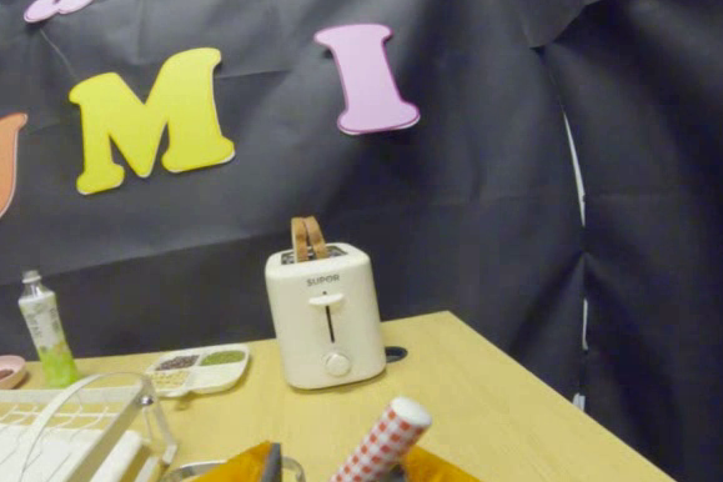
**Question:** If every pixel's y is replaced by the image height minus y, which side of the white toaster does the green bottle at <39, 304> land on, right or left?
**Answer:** left

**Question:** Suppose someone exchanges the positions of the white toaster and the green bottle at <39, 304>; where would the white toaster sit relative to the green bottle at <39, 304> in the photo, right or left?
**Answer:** left

